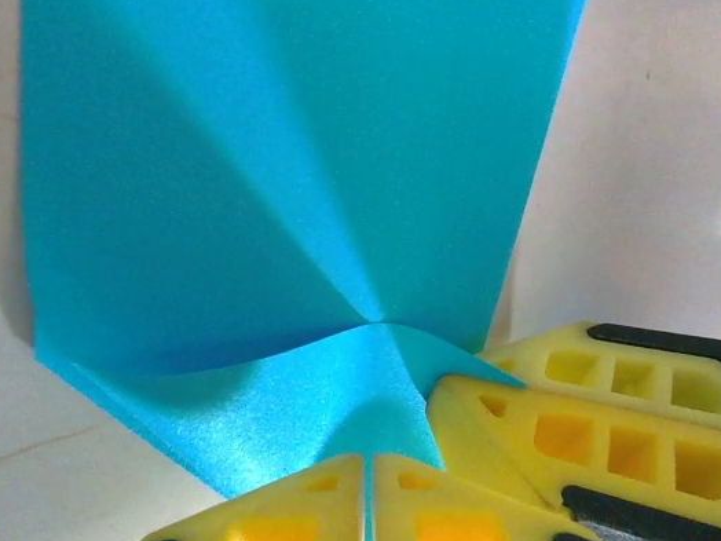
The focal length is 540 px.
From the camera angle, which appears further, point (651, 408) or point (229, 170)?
point (651, 408)

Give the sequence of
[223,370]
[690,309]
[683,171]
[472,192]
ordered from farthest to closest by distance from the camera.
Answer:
[690,309]
[683,171]
[472,192]
[223,370]

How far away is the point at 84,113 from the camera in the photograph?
0.069m

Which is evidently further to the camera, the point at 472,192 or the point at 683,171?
the point at 683,171

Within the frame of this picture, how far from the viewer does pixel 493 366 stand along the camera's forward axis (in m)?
0.116

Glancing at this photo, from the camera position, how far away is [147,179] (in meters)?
0.076

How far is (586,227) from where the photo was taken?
14.7 centimetres

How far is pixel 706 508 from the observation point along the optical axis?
0.088 m

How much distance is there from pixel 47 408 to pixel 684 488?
112mm

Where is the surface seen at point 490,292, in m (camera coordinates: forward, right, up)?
(0.130, 0.031, -0.005)

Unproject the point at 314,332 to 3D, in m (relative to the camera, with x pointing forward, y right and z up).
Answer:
(0.101, -0.009, -0.012)

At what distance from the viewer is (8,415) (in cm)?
7.4

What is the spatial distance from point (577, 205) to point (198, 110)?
0.102 metres

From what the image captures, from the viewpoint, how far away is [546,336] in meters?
0.126

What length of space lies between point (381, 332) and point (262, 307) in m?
0.029

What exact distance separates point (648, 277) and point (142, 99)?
16.6cm

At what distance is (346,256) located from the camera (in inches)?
3.95

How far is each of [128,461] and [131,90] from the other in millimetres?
58

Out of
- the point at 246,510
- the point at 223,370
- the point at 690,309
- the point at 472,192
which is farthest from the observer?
the point at 690,309

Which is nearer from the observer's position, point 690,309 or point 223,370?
point 223,370

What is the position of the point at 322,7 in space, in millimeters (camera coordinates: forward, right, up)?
(83, -6, 40)

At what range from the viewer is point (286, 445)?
10.2 centimetres
